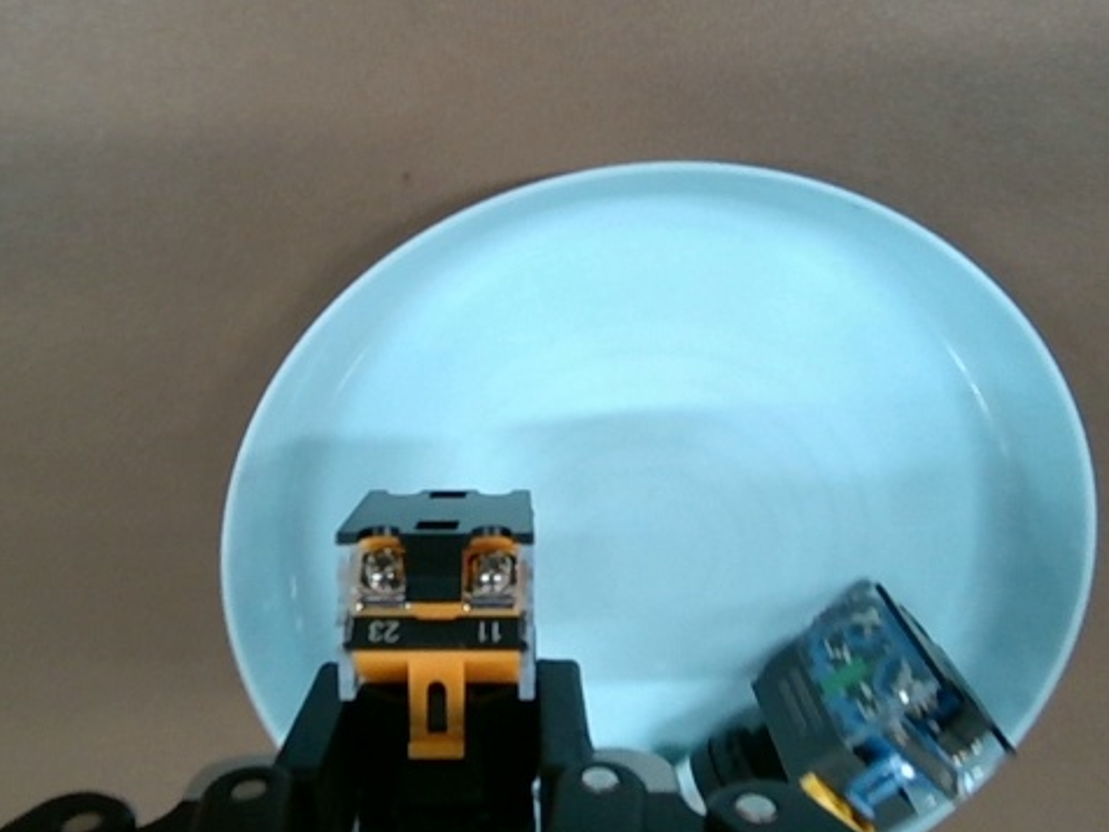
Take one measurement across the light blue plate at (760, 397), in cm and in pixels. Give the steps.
Physical size ≈ 17.1 cm
Edge pixels: (238, 457), (1089, 457)
Apparent size = 1089 - 238 = 851 px
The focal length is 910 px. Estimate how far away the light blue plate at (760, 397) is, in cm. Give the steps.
Depth = focal length × physical size / apparent size = 910 × 17.1 / 851 = 18.3 cm
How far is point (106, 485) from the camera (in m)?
0.204
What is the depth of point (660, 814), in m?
0.118
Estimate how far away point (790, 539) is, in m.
0.204
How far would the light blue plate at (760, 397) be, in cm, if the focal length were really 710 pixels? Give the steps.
Depth = focal length × physical size / apparent size = 710 × 17.1 / 851 = 14.3 cm
